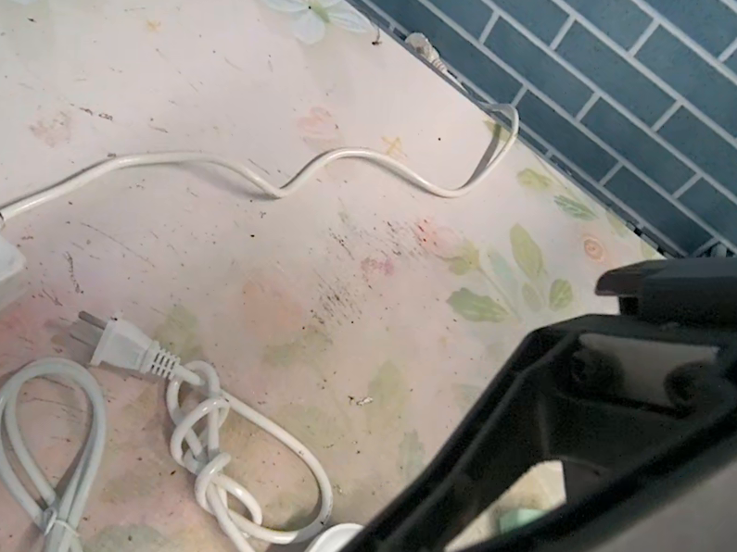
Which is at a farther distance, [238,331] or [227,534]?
[238,331]

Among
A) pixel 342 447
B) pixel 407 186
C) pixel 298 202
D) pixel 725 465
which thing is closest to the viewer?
pixel 725 465

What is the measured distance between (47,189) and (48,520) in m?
0.188

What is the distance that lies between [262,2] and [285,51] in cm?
5.7

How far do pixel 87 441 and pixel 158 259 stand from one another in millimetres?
114

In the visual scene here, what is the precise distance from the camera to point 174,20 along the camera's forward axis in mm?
510

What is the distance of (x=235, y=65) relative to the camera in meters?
0.511

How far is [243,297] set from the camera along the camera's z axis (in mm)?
408

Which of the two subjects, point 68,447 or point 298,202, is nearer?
point 68,447

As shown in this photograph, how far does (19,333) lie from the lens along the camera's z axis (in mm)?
346

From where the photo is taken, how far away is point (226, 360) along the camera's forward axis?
1.254 ft

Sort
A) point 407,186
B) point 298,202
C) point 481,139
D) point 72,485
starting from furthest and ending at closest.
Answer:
point 481,139
point 407,186
point 298,202
point 72,485

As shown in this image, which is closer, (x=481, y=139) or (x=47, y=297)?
(x=47, y=297)

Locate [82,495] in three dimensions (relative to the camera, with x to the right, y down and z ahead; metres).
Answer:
(-0.142, 0.103, 0.310)

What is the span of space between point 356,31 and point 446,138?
0.425ft

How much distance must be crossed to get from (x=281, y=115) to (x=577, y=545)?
465 mm

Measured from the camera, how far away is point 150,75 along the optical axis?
0.472 meters

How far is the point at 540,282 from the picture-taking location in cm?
52.3

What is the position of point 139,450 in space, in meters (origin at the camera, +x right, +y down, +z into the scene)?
(-0.124, 0.090, 0.339)

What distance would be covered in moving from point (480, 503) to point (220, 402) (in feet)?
0.865

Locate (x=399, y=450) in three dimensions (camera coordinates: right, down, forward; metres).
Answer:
(0.020, 0.106, 0.396)

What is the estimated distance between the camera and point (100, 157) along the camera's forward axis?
0.421 m

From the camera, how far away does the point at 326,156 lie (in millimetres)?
494
